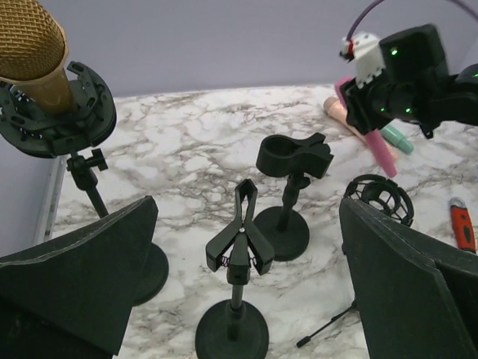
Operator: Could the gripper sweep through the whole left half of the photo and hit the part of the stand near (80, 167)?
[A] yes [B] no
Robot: A
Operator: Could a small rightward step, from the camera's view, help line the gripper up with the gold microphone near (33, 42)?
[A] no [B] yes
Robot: A
